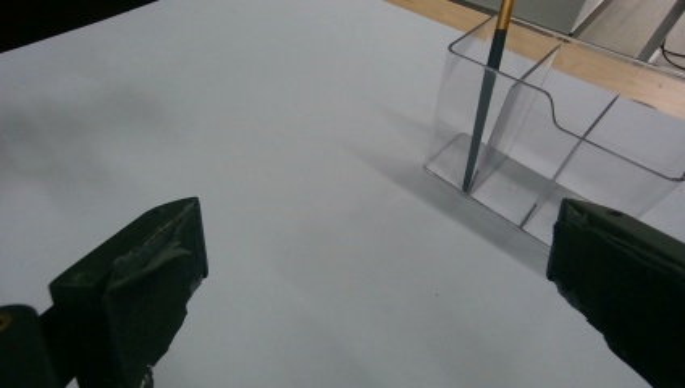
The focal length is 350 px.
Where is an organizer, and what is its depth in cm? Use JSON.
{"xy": [569, 92], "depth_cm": 22.6}
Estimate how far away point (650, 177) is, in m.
0.163
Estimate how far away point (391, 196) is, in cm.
26.3
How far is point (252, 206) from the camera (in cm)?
26.1
